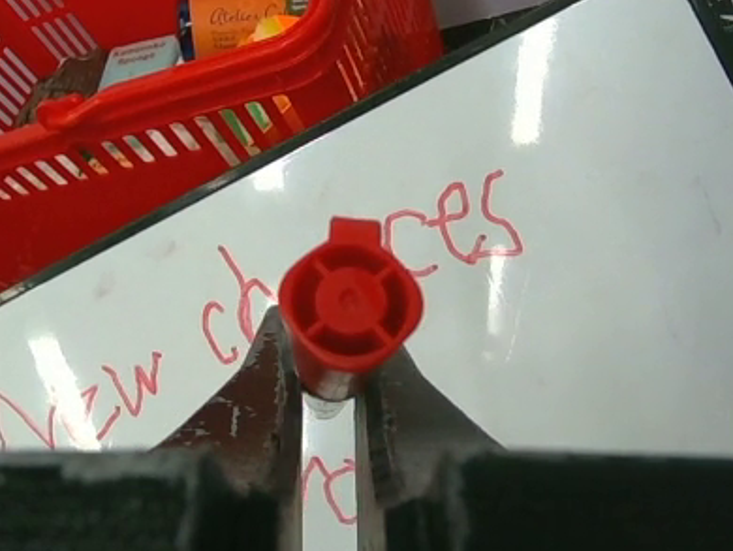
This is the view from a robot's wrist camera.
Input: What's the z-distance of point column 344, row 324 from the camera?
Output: 7.4 cm
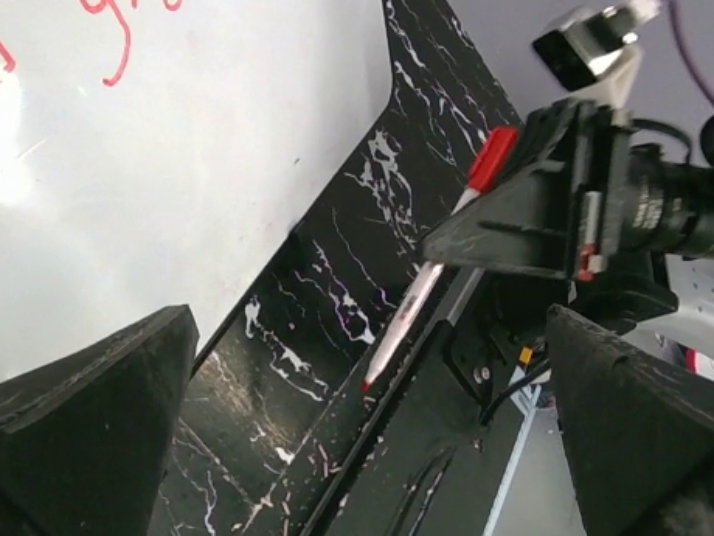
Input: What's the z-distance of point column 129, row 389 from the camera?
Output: 11.3 cm
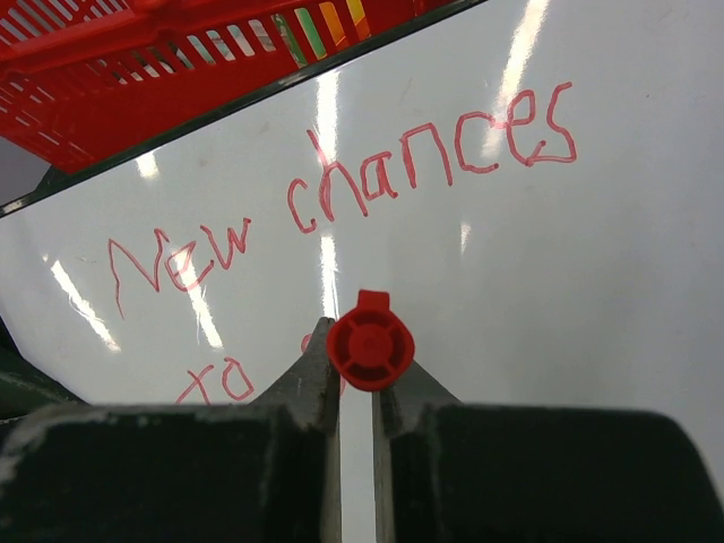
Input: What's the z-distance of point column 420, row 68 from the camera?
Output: 19.5 cm
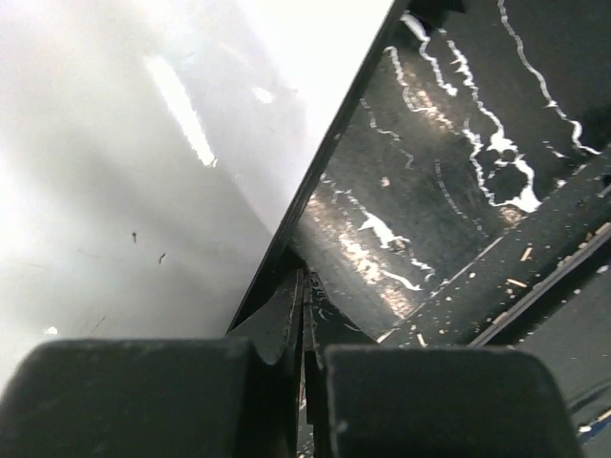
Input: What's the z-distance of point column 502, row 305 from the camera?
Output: 17.9 cm
